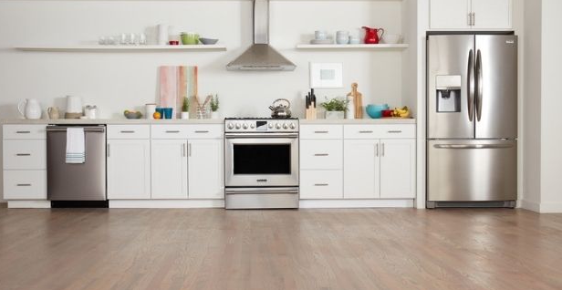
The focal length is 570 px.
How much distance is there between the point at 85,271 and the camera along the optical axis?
313cm

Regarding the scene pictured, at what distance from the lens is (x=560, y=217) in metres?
5.19

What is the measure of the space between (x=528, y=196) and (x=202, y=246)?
3.59m

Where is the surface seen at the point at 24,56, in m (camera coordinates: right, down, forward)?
(-2.92, -1.01, 6.48)

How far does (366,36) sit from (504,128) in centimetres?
179

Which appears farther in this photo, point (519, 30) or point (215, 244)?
point (519, 30)

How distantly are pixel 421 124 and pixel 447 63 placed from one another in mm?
669

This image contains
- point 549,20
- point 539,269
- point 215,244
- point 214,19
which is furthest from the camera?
point 214,19

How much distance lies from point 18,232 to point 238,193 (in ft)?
7.06

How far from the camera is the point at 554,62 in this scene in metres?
5.53

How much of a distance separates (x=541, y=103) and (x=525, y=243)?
2130 mm

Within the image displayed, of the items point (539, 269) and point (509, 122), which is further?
point (509, 122)

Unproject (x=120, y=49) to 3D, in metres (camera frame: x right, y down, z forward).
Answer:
(-1.80, -1.07, 6.41)

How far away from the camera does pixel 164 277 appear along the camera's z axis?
2986mm

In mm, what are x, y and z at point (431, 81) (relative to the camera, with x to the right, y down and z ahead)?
(1526, -645, 5805)

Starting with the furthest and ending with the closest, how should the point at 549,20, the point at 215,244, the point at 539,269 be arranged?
the point at 549,20, the point at 215,244, the point at 539,269

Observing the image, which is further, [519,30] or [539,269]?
[519,30]

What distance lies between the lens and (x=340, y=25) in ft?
21.5

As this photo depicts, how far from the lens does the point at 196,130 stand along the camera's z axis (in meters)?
5.93

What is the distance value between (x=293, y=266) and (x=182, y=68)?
3.79m

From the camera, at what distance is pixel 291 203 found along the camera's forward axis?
19.3ft

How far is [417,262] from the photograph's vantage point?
3345 mm

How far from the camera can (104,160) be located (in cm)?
590
